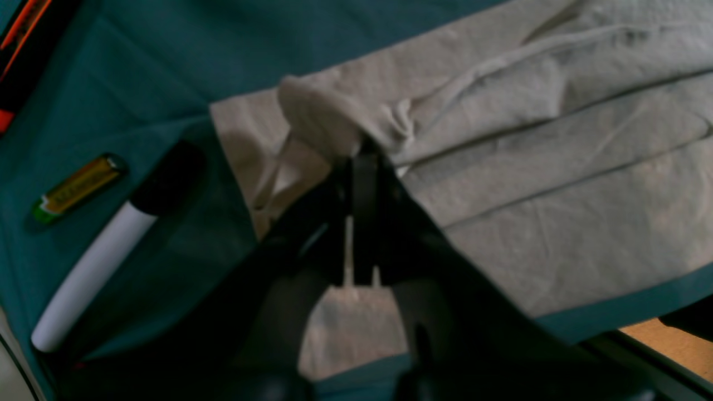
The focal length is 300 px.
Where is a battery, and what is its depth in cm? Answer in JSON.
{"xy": [78, 186], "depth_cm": 15.4}
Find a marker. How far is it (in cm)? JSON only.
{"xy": [94, 267], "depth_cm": 15.9}
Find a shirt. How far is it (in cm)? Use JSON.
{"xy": [557, 166], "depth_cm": 17.4}
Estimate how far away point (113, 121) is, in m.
0.164
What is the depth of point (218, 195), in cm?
16.9
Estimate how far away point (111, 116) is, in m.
0.163
